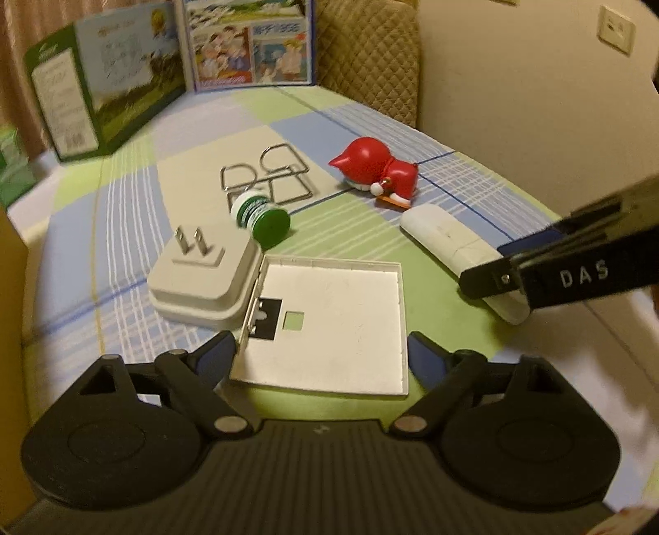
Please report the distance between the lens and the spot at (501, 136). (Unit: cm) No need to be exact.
67 centimeters

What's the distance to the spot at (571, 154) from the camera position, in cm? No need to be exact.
52 centimeters

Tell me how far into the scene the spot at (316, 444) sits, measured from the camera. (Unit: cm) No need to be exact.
5 centimeters

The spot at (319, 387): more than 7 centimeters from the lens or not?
Yes

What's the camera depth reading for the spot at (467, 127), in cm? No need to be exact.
75 centimeters

